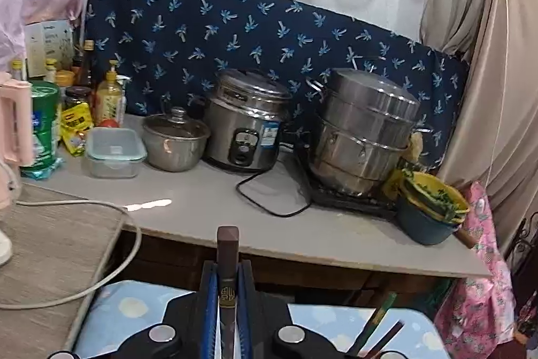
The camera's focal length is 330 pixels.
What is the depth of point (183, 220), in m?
0.696
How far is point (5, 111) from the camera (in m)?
0.461
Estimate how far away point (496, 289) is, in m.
0.834
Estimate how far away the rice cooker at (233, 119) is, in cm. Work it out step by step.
True size ≈ 21.3 cm
Edges: (205, 111), (278, 132)
Size in the image = √((278 − 205)² + (132 − 111)²) = 76 px
Distance = focal length × true size / size in the image = 330 × 21.3 / 76 = 92.5 cm
